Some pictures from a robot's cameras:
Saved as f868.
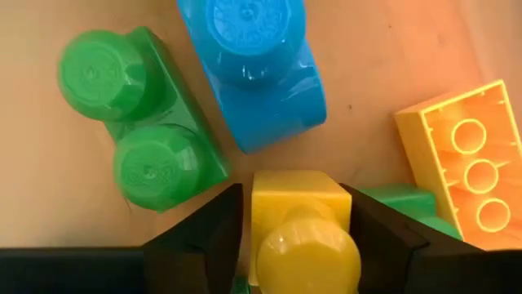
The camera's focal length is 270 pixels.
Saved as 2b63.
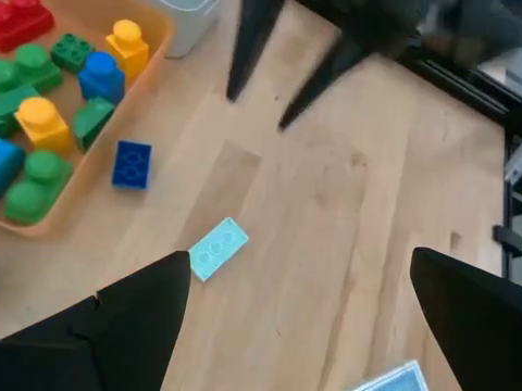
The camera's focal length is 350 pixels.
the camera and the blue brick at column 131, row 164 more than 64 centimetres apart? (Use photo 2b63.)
no

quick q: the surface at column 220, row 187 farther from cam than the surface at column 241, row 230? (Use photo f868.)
yes

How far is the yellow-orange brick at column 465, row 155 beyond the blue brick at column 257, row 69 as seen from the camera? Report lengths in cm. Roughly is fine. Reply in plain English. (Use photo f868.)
The yellow-orange brick at column 465, row 155 is farther by 3 centimetres.

